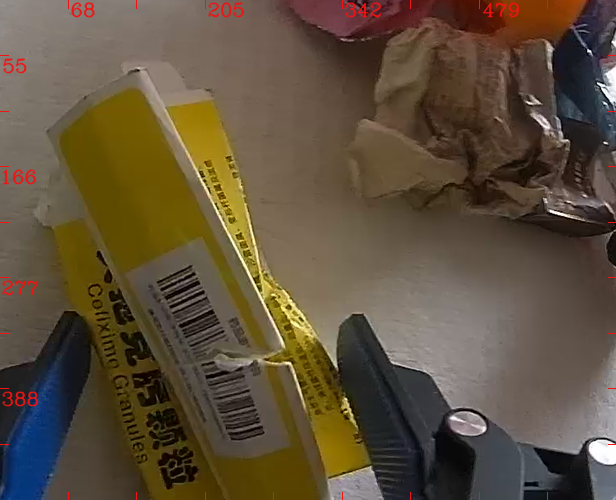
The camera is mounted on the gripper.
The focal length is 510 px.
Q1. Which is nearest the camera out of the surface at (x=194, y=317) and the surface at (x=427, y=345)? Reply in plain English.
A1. That would be the surface at (x=194, y=317).

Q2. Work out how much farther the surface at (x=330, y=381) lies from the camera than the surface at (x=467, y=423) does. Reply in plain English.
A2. 3.4 cm.

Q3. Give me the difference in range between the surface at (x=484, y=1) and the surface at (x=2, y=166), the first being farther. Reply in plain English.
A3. 4.3 cm more distance.

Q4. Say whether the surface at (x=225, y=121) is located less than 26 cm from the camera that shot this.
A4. yes

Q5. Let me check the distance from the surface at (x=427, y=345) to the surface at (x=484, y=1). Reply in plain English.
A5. Roughly 12.9 cm.

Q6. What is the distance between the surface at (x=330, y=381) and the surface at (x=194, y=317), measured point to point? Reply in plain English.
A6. ~3.7 cm

